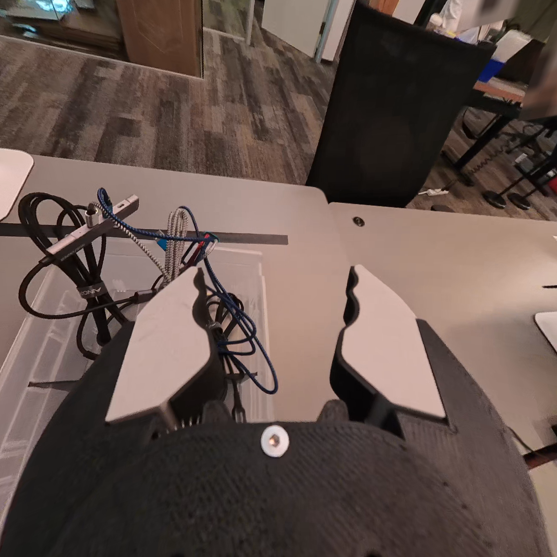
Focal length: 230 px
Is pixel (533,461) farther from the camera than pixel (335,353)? Yes
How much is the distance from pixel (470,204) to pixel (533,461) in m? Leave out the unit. 2.511
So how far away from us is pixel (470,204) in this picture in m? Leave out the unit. 2.218
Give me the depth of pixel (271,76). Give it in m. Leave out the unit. 2.572
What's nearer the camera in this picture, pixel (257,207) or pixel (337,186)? pixel (257,207)
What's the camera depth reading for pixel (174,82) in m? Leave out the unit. 2.001
